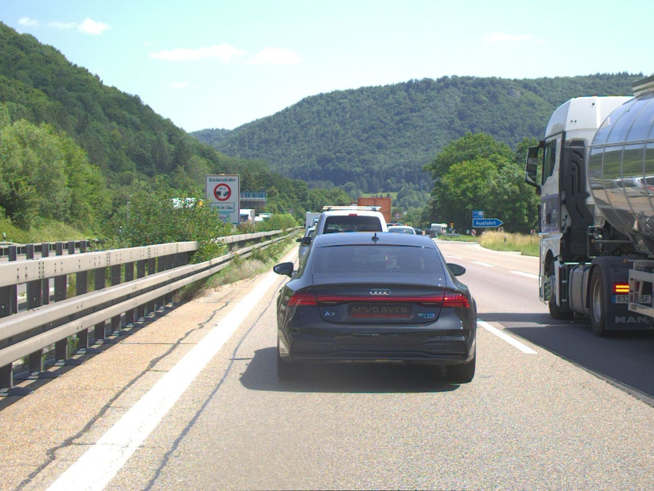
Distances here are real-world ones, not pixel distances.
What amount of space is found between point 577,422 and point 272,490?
11.7 ft

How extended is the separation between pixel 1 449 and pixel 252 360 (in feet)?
20.6

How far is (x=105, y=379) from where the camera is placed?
13.2 metres

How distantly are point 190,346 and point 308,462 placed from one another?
826 cm

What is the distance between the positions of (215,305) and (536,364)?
10674 mm

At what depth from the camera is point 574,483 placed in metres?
8.25

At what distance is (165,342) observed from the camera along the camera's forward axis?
1758 cm

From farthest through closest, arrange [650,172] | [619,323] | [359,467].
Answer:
[619,323], [650,172], [359,467]

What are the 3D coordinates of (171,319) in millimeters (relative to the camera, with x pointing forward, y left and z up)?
(21521, 2386, -1126)

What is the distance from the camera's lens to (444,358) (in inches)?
473

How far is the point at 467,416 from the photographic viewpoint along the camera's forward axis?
1102 centimetres

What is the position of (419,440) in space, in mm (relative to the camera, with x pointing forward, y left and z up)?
(9828, -653, -1359)

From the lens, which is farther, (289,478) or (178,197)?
(178,197)

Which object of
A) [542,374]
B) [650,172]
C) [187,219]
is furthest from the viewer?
[187,219]

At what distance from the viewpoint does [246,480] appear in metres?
8.25

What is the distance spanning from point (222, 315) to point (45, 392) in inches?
410

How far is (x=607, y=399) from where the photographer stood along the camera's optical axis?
1218cm

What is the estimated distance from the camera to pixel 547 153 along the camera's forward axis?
907 inches

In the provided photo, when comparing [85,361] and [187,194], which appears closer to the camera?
[85,361]

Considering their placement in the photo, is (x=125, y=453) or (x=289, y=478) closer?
(x=289, y=478)

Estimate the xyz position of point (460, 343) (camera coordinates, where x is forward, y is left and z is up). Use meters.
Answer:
(12.18, -1.16, -0.84)

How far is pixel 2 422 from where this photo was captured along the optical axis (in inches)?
413

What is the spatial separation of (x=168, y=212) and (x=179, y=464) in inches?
801
